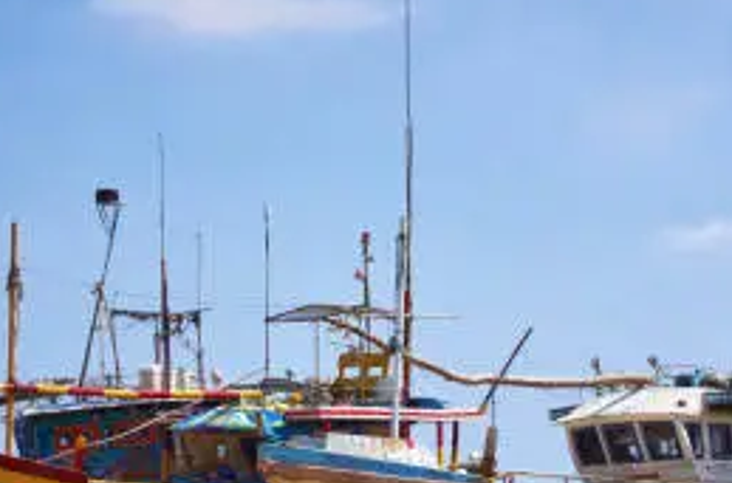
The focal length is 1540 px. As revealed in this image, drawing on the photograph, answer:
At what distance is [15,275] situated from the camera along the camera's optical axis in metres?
23.2

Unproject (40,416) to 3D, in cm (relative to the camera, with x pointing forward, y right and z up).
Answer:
(2644, -562, -304)

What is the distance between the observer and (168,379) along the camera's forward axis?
2588 centimetres

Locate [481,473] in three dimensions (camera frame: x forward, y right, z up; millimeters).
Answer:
(18051, 1359, -2730)

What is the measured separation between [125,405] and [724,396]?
32.5 feet

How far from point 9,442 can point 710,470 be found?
33.9 ft

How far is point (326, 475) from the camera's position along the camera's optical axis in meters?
17.0

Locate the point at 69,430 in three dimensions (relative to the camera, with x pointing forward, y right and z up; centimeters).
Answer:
(2597, -504, -322)

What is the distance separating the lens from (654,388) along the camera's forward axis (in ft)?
69.9

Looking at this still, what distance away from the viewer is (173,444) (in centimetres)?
2397

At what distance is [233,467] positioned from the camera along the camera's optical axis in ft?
76.7

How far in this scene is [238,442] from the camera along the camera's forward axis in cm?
2337

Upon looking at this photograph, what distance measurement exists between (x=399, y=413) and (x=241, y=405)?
2954mm

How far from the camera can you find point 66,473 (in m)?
20.2

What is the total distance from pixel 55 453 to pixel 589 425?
378 inches

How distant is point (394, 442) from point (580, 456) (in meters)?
2.72

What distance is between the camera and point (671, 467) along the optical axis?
66.9 feet
